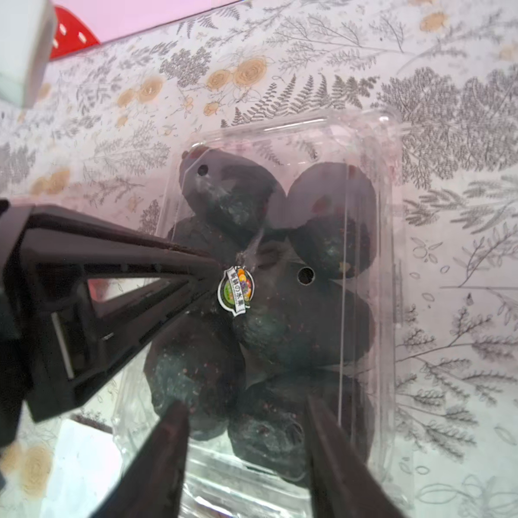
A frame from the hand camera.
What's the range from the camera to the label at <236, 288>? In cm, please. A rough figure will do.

15 cm

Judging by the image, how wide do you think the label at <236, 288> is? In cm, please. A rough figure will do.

2 cm

